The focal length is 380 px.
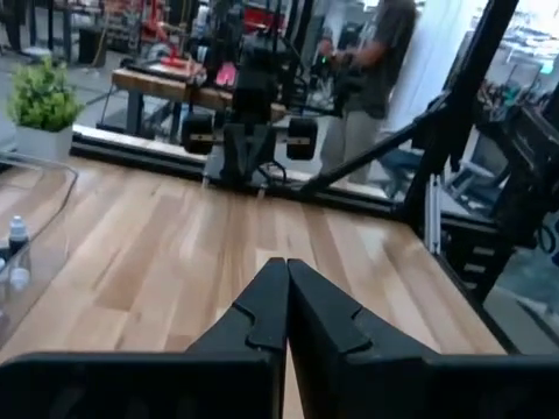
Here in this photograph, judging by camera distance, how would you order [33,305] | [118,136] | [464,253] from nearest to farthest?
[33,305]
[118,136]
[464,253]

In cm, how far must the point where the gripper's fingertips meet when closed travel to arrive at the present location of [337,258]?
47.6

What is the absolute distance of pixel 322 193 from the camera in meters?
0.757

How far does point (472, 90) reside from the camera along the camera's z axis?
702 millimetres

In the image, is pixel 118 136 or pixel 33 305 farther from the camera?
pixel 118 136

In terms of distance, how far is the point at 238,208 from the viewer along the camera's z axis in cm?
64.7

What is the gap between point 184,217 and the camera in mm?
576

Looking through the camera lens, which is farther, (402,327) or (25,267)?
(402,327)

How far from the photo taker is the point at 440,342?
0.456 meters

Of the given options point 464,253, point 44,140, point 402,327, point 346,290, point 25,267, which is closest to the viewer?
point 25,267

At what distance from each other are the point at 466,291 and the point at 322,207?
11.19 inches

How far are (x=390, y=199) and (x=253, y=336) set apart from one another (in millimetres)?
777

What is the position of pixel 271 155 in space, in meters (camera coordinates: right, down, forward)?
(-0.011, -0.078, 0.543)

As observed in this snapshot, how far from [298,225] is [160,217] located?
23.0 centimetres

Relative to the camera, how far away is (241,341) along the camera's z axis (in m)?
0.060

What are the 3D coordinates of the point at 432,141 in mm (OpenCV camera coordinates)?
(295, -132, 746)

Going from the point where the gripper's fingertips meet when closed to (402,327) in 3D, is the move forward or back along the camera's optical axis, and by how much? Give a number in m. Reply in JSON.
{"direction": "forward", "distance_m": 0.354}

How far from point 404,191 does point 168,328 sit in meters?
0.636

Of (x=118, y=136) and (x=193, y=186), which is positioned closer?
(x=193, y=186)

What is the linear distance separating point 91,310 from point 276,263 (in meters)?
0.332

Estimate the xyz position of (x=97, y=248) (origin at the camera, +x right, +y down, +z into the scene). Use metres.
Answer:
(-0.226, 0.048, 0.453)

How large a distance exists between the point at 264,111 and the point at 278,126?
29 mm

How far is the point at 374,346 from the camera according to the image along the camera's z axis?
61 mm

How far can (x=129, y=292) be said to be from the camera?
0.398 meters

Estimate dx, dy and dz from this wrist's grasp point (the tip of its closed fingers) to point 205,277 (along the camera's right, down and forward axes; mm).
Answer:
(-94, 64, 348)

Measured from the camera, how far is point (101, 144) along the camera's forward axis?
712 mm

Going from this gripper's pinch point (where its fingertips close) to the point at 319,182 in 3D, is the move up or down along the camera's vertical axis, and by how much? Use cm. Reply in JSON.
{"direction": "up", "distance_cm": 7.3}
